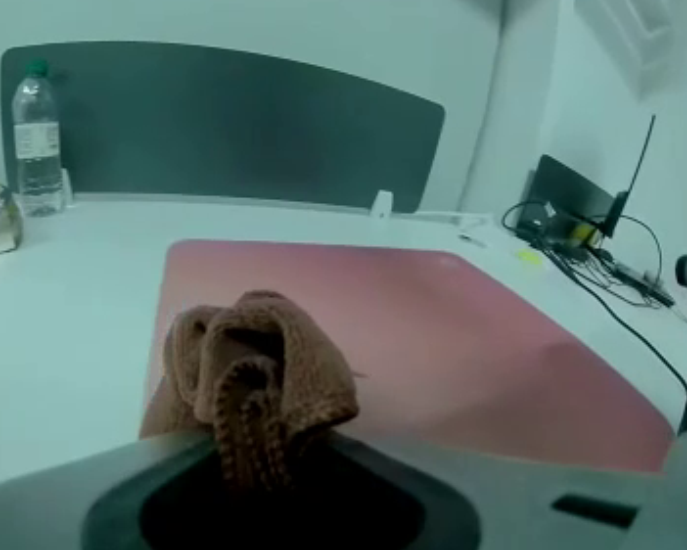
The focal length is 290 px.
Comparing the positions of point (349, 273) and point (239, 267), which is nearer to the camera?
point (239, 267)

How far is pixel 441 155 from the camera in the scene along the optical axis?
0.960m

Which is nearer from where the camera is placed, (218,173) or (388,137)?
(218,173)

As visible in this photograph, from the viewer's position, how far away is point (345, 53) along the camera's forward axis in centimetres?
68.1

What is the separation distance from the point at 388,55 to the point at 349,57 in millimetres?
123

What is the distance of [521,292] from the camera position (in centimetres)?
43.1

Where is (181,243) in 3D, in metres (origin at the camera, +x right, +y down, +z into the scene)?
(-0.185, -0.038, 0.305)

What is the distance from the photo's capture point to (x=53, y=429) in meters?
0.090

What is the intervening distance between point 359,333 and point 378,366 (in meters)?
0.038

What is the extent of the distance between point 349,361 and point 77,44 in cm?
53.9

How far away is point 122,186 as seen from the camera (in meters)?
0.379

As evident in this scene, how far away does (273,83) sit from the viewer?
16.27 inches

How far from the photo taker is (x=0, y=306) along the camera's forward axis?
0.439 feet

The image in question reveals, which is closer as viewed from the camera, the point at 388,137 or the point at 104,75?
the point at 104,75

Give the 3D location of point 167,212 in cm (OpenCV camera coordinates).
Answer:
(-25.7, -9.6, 38.3)

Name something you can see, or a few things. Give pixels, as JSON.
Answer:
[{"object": "water bottle", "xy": [36, 141]}, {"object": "cloth", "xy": [253, 372]}]

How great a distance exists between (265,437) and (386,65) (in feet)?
3.050

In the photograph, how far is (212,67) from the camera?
14.23 inches
